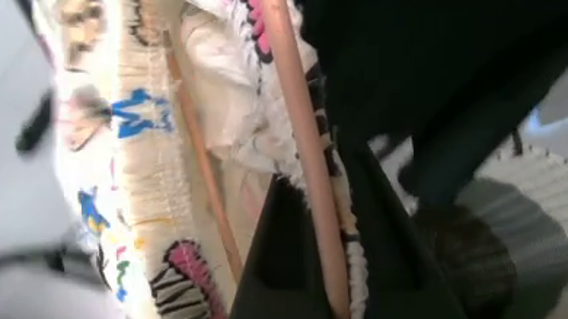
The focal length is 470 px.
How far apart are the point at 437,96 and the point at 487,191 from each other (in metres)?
0.641

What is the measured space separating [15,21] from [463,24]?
1.169 metres

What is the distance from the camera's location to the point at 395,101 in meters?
0.502

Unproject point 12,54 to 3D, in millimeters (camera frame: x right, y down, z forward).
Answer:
(-672, -260, 1156)

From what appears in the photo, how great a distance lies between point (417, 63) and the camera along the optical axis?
0.452m

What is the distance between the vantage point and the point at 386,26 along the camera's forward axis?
491 mm

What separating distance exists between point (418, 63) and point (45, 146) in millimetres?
937

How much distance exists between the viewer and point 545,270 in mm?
995

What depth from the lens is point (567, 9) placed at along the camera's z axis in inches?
11.73

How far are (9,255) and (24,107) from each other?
35.4 centimetres

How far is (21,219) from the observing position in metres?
1.048

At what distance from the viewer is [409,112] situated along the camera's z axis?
1.591 ft

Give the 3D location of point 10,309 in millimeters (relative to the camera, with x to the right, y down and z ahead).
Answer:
(-452, 248, 775)

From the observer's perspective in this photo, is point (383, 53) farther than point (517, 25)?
Yes

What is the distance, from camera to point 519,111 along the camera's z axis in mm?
367

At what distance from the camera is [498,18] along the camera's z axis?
348mm

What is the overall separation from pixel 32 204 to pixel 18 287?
325mm

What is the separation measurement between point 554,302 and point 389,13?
719 millimetres

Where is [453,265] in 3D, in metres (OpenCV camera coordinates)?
(0.412, 0.258, 1.147)

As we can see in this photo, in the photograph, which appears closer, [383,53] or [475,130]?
[475,130]
